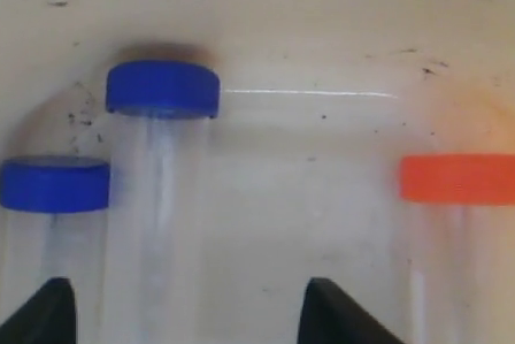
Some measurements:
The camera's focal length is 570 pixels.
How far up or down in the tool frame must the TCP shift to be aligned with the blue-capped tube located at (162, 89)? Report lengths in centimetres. It's 3.8 centimetres up.
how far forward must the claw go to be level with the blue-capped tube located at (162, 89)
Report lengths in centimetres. About 5.3 centimetres along the axis.
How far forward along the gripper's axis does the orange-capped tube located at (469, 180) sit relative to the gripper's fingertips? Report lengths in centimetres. Close to 4.7 centimetres.
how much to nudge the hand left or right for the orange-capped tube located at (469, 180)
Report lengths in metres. Maybe 0.079 metres right.
